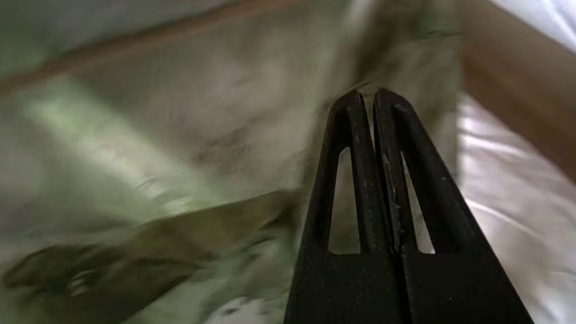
### Next, the distance between the spot at (496, 158) and the spot at (559, 198). Measure in centimeters. Round it.
10 centimeters

### Range to the spot at (544, 262) (centimeters)? Round it.
59 centimeters

### Can you tell how far the spot at (574, 32) is from the camera (centimeters)? Round it.
114 centimeters

### camera to the spot at (556, 72) distance pls
Measure in centimeters. Round it.
135 centimeters

### Now find how far the spot at (555, 75) is from the spot at (478, 140). Measure in centimeters. Round it.
83 centimeters

### Pick the nearer of the spot at (478, 140) and the spot at (555, 75).
The spot at (478, 140)

### Compute the depth of the spot at (559, 198) in camera coordinates. Measure in centimeters. Round it.
64 centimeters

